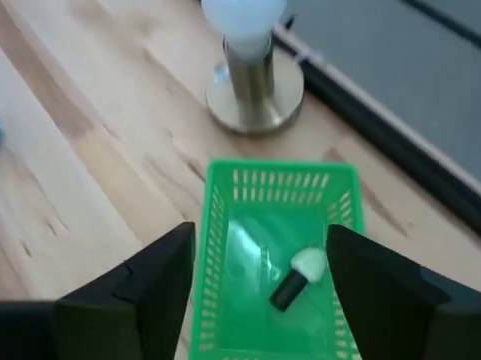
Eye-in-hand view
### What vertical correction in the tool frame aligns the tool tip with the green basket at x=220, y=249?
89 millimetres down

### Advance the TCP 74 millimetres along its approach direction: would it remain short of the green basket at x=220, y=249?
Yes

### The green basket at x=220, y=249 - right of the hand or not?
No

